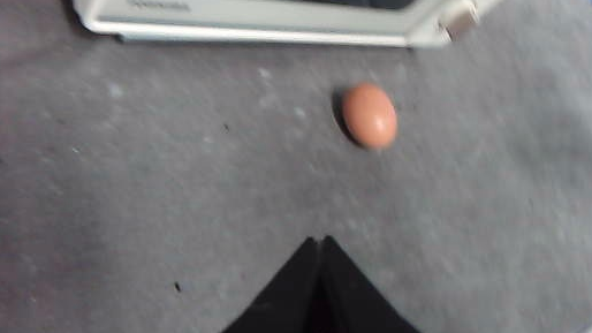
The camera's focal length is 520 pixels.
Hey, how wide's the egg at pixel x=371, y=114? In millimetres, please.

Roughly 44 millimetres.

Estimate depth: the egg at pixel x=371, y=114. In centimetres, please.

Roughly 44.2 centimetres.

